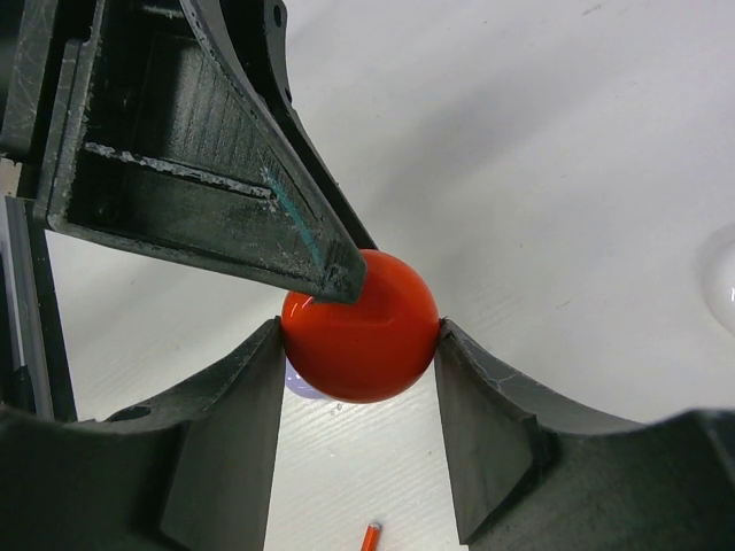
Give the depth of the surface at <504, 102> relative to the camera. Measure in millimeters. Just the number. 272
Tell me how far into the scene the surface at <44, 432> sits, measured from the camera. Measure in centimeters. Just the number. 4.0
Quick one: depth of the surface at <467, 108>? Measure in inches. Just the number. 11.0
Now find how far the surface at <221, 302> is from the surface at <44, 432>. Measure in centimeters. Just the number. 27.6
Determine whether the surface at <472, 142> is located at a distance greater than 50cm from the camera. No
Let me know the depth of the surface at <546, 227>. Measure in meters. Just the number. 0.242
